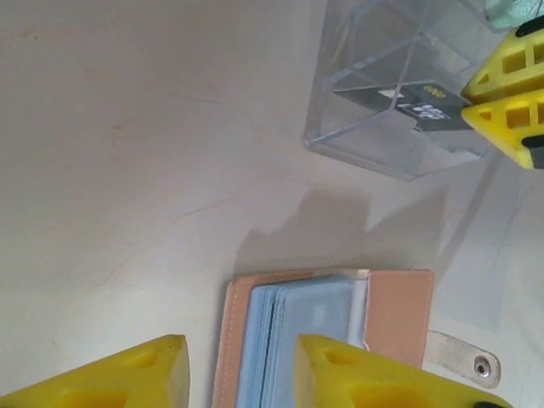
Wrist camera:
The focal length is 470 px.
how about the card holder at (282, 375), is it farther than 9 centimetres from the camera yes
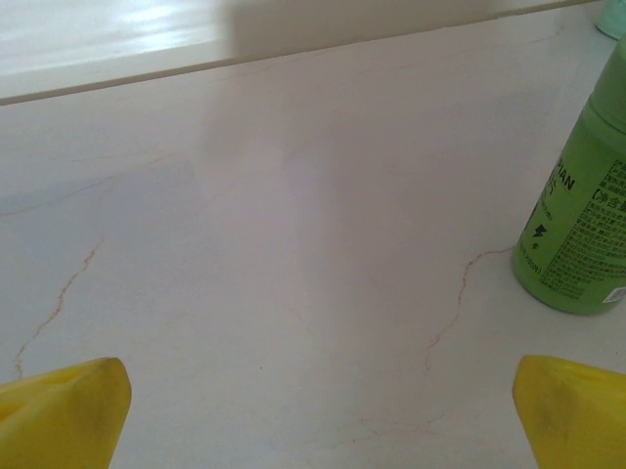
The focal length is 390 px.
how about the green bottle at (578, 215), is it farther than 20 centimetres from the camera no
